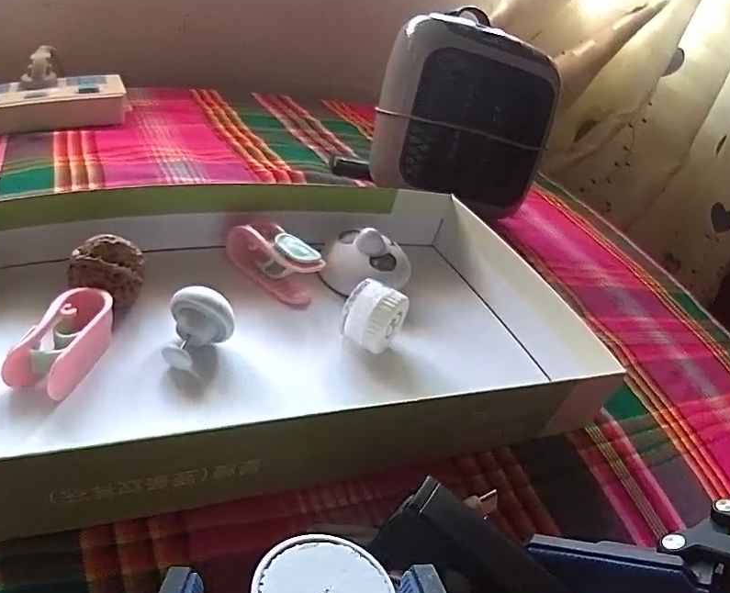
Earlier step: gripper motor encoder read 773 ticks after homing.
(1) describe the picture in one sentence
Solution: A shallow box holding a handful of small items sits on a bright plaid cloth, with a boxy device and a patterned curtain behind it and parts of the gripper at the bottom edge.
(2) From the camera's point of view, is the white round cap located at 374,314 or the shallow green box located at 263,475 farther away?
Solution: the white round cap
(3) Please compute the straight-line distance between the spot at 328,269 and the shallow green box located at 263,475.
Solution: 12.7 centimeters
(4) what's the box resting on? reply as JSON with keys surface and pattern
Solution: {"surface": "cloth", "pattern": "multicoloured plaid"}
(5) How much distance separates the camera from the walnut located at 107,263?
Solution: 19.7 centimeters
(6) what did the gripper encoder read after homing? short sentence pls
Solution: The gripper encoder read 773 ticks after homing.
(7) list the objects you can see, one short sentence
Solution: There are two pink clips, a brown wrinkled ball, a grey knob-like piece, a white ribbed cap and a white domed item in a shallow box, with a dark-fronted boxy device and a power strip behind.
